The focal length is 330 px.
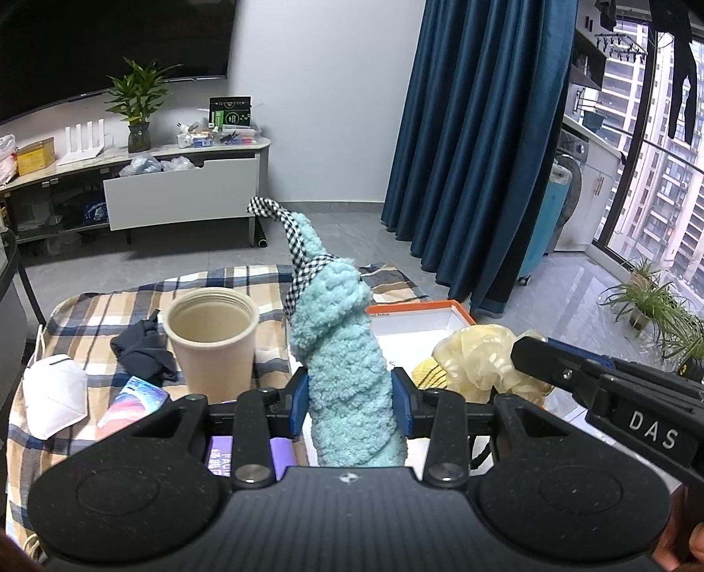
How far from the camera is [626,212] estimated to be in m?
1.521

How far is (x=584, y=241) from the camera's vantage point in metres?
1.662

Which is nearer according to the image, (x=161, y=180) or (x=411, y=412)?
(x=411, y=412)

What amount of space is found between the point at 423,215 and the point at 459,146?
315mm

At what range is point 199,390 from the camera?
230mm

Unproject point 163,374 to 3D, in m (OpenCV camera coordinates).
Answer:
(-0.179, 0.068, 0.262)

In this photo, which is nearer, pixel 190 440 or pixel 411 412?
pixel 190 440

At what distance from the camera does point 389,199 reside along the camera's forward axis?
1.372 metres

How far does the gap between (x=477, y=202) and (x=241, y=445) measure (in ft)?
3.234

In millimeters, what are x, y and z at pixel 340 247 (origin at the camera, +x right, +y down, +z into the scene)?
(-55, -211, 1251)

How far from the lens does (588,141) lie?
1.179 metres

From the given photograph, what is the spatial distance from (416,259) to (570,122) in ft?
3.251

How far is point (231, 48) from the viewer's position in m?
0.883

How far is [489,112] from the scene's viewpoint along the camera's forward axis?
0.759 metres

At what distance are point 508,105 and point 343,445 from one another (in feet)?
2.981

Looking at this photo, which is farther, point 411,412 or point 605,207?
point 605,207

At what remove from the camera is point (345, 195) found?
1458 millimetres

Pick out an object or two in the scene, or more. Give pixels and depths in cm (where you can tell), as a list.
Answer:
- black-and-white checked cloth (299, 246): 12.9 cm
- beige cup (214, 339)
- colourful packet (132, 402): 21.3 cm
- dark sock (145, 347): 25.0 cm
- white face mask (53, 396)
- orange-rimmed white box (423, 308): 35.1 cm
